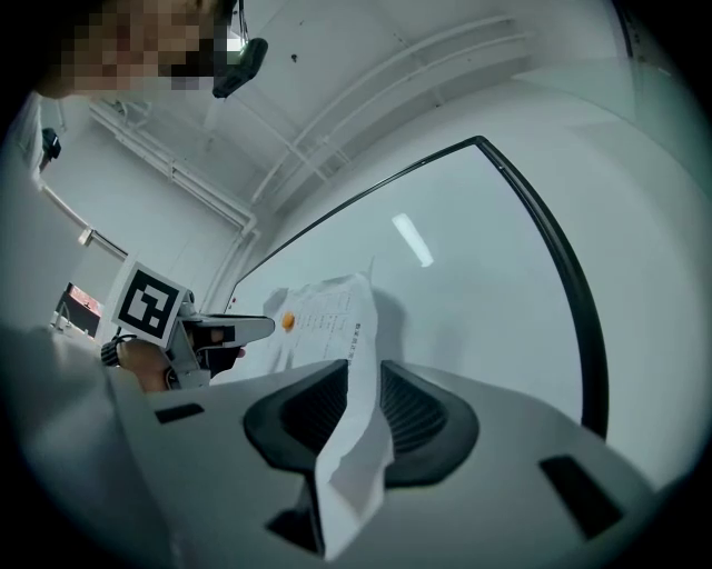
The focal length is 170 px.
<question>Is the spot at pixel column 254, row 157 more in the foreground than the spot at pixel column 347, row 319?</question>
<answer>Nope.</answer>
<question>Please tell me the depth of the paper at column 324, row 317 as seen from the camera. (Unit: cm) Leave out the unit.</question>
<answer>21.0</answer>
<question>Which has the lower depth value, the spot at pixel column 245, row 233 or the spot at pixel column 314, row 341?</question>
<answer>spot at pixel column 314, row 341</answer>
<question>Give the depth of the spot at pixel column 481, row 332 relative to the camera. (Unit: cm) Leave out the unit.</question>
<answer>10.0</answer>
